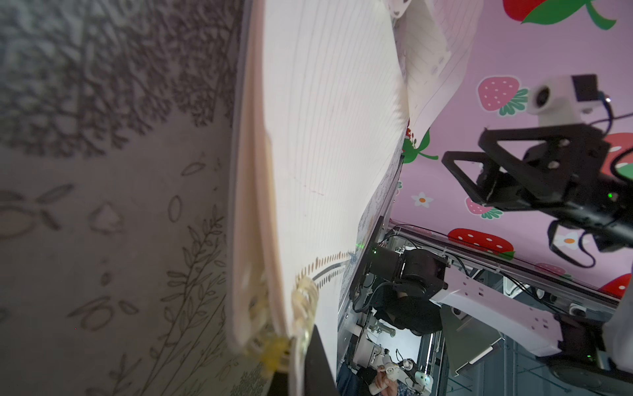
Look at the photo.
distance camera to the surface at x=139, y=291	5.9cm
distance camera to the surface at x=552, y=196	20.0cm
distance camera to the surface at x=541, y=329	39.2cm
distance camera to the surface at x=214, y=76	6.1cm
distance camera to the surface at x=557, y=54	37.0cm
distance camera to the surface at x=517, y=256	64.5cm
